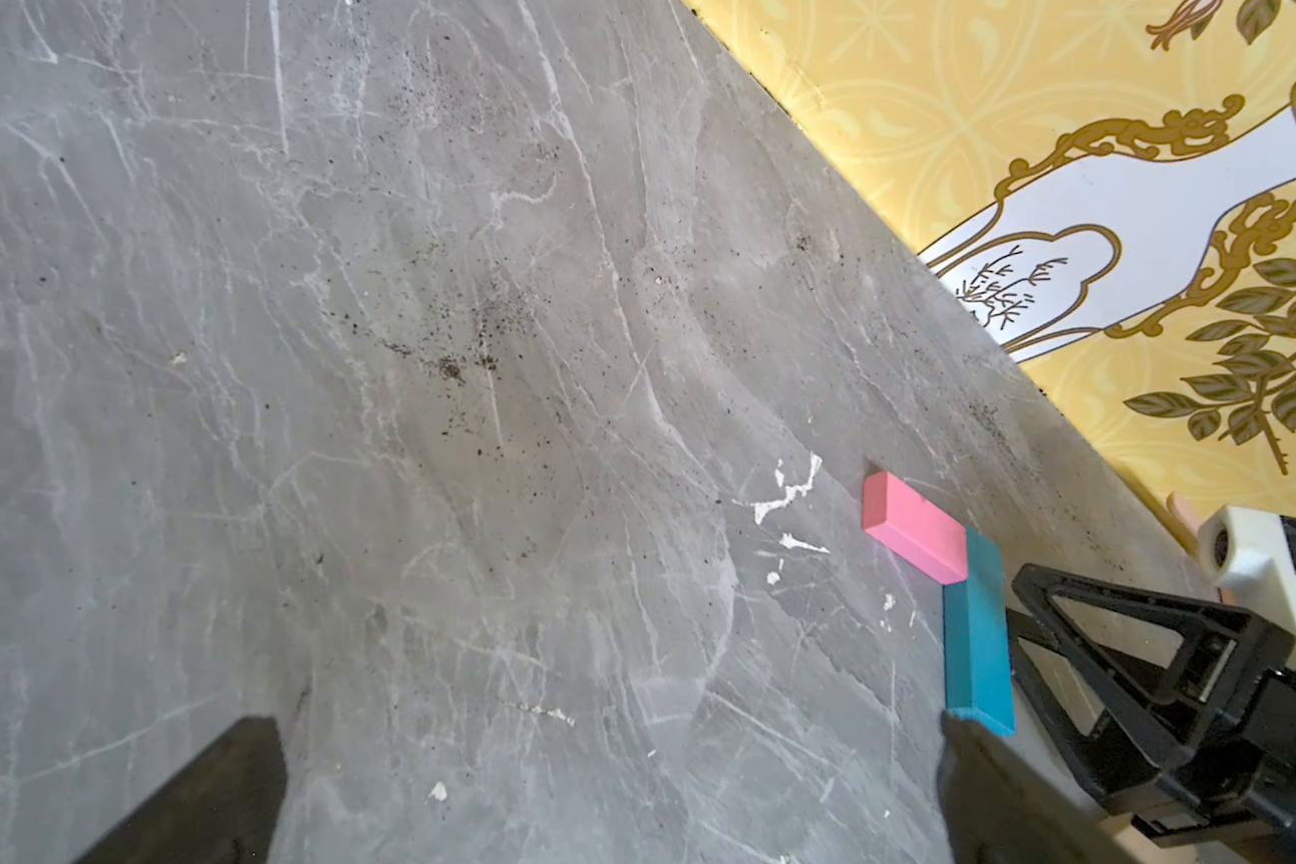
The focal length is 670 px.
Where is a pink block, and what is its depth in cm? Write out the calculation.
Position in the image: (903, 522)
Edges: (862, 491), (968, 567)
Apparent size = sqrt((968 - 862)^2 + (567 - 491)^2) = 130 px
Real size: about 6.6 cm
Distance = focal length * real size / apparent size = 670 * 6.6 / 130 = 34.0 cm
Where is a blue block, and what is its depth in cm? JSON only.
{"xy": [976, 601], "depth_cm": 33.3}
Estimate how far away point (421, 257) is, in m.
0.26
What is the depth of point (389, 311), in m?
0.24
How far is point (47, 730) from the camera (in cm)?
15.4
